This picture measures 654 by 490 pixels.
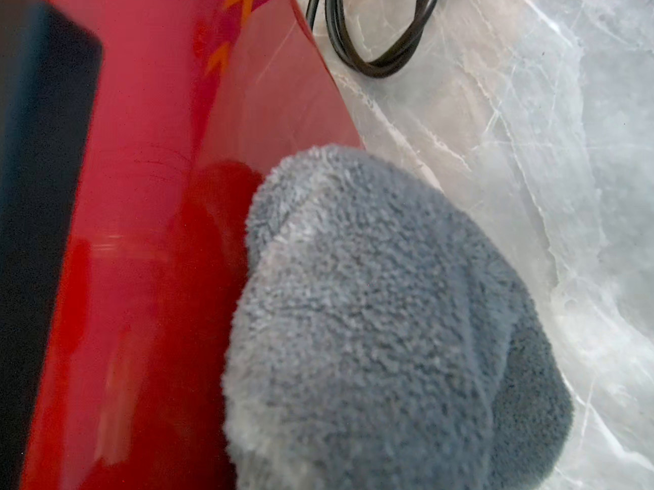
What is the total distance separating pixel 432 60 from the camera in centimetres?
24.3

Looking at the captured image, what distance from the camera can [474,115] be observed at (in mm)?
228

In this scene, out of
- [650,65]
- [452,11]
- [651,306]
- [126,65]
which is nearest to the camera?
[126,65]

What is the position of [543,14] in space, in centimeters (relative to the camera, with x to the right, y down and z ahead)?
(14.6, -14.4, 23.0)

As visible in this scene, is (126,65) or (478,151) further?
(478,151)

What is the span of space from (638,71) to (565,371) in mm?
176

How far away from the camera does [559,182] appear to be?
8.13 inches

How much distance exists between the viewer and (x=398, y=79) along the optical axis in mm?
246

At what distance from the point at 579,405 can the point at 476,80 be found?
7.75 inches

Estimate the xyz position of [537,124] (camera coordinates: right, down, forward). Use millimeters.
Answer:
(134, -72, 217)

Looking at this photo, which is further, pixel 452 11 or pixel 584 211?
pixel 452 11

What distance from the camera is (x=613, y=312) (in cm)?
18.6

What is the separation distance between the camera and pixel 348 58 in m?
0.247

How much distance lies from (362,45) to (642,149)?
19.2 cm

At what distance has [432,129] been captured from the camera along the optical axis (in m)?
0.233

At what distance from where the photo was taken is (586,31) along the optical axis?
220 mm

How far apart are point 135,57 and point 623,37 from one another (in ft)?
0.934
